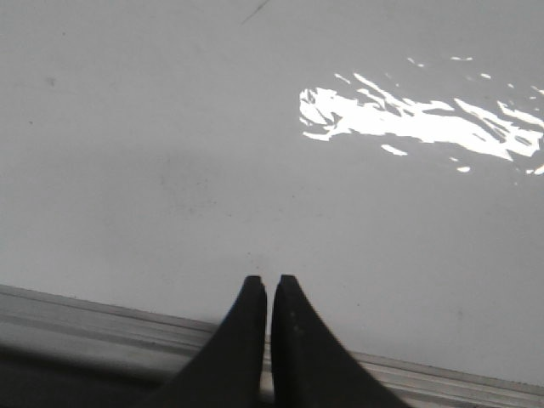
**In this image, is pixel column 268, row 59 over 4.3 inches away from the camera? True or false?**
True.

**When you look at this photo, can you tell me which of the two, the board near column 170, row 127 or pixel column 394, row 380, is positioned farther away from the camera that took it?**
board near column 170, row 127

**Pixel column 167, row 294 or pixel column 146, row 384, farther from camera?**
pixel column 167, row 294

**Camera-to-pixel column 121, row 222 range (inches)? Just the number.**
6.2

